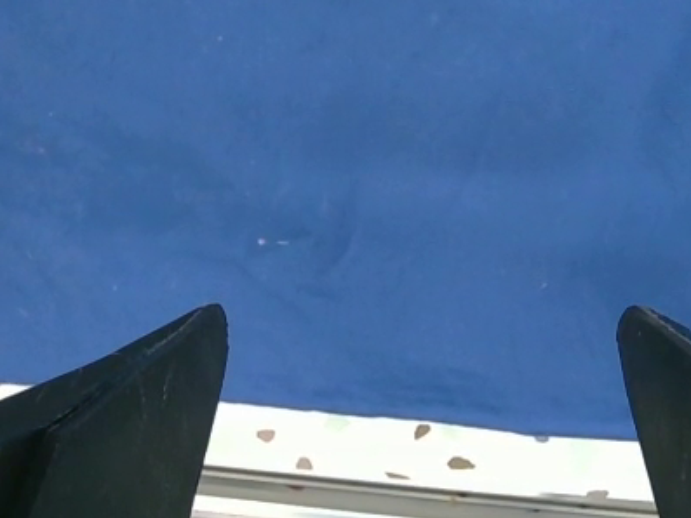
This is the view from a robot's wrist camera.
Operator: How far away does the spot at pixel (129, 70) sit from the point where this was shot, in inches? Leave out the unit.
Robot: 11.9
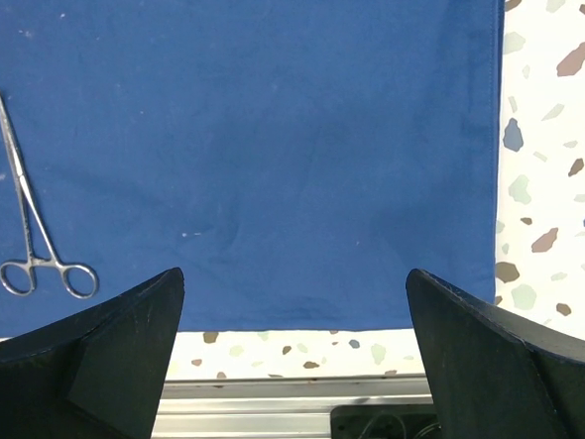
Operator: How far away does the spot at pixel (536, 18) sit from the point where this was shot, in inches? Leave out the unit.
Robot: 9.1
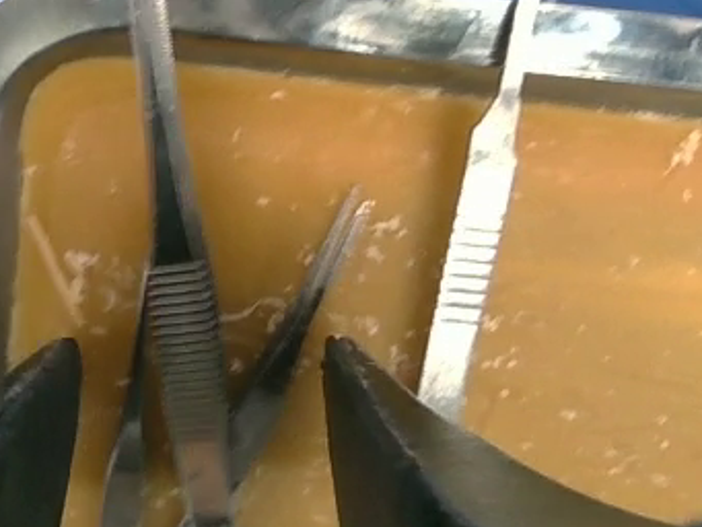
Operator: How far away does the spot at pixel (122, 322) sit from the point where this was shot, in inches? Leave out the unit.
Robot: 5.8
